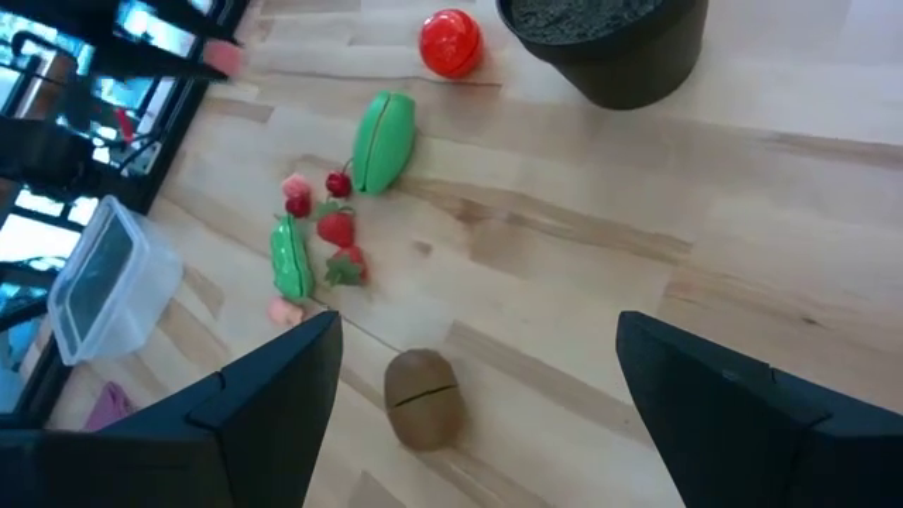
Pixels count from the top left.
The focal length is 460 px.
<question>Suppose the brown kiwi-like ball seen at [425, 401] doesn't move. Would the long green pod seen at [292, 277] have to travel farther from the camera or closer to the camera to reach it?</question>
<answer>Closer</answer>
<question>Is the brown kiwi-like ball seen at [425, 401] more than 100 mm wide from edge to edge? (Y/N)</question>
<answer>N</answer>
<question>Is the long green pod seen at [292, 277] too wide for the jaws at an opening of 20 mm? (Y/N)</question>
<answer>Y</answer>
<question>Ignoring left and right, is the long green pod seen at [292, 277] up or down from the brown kiwi-like ball seen at [425, 401] in the picture?</question>
<answer>Up</answer>
